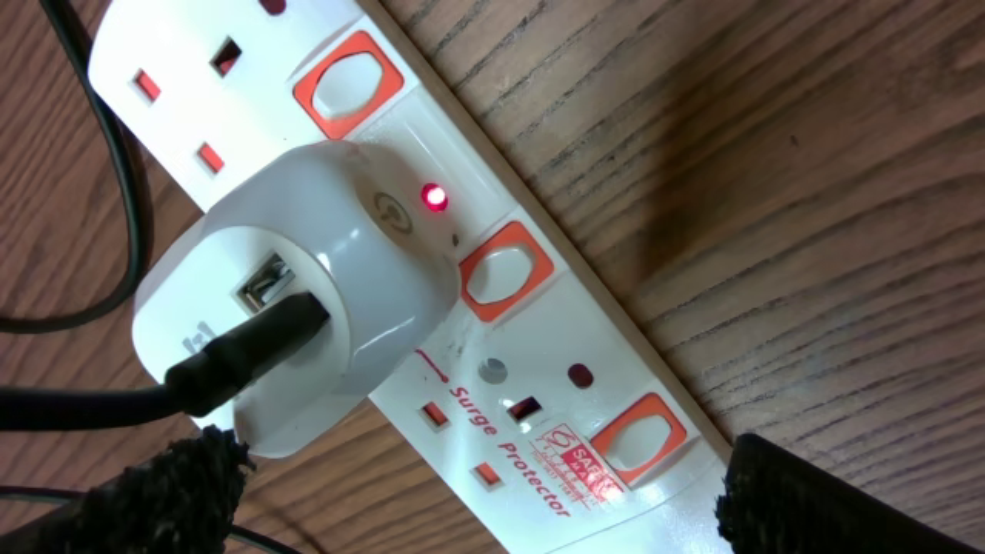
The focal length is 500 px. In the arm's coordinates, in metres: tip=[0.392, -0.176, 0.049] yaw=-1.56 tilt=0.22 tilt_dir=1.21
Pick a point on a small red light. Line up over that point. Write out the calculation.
Small red light: at (433, 193)
Spot straight below the gripper: (514, 373)
Offset right in the picture: about -0.020 m
Offset up in the picture: about 0.043 m
Picture right, in the arm's axes = (cos(yaw), sin(yaw)) = (cos(-1.56), sin(-1.56)) = (0.011, -1.000)
Picture up, in the arm's axes = (-sin(yaw), cos(yaw)) = (1.000, 0.011)
Move = offset right * picture right + offset up * picture up = -0.020 * (0.011, -1.000) + 0.043 * (1.000, 0.011) = (0.043, 0.020) m
Goal = tip + move = (0.392, -0.176) + (0.043, 0.020) = (0.435, -0.156) m
Length of the move = sqrt(0.043^2 + 0.020^2) = 0.047 m
Already lined up (within 0.02 m)? 0.047 >= 0.02, so no
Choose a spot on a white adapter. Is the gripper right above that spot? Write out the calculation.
White adapter: at (316, 231)
Spot straight below the gripper: (514, 373)
Offset right in the picture: about -0.031 m
Offset up in the picture: about 0.042 m
Picture right, in the arm's axes = (cos(yaw), sin(yaw)) = (cos(-1.56), sin(-1.56)) = (0.011, -1.000)
Picture up, in the arm's axes = (-sin(yaw), cos(yaw)) = (1.000, 0.011)
Move = offset right * picture right + offset up * picture up = -0.031 * (0.011, -1.000) + 0.042 * (1.000, 0.011) = (0.042, 0.031) m
Goal = tip + move = (0.392, -0.176) + (0.042, 0.031) = (0.434, -0.145) m
Length of the move = sqrt(0.042^2 + 0.031^2) = 0.052 m
Lined up (within 0.02 m)? 0.052 >= 0.02, so no
